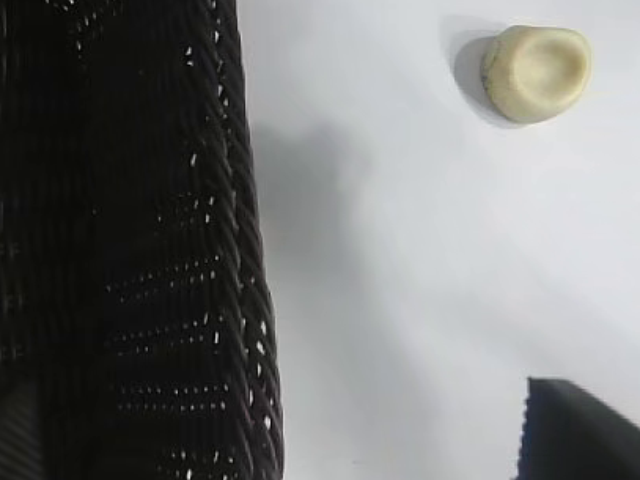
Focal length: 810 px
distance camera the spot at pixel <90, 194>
36.1 cm
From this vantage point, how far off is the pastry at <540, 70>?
50.6 cm
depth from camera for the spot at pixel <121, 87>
35.8 cm
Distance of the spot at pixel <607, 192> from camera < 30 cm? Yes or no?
no
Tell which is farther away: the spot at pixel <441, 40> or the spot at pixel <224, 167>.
the spot at pixel <441, 40>
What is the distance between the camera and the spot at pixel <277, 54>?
45.7 cm
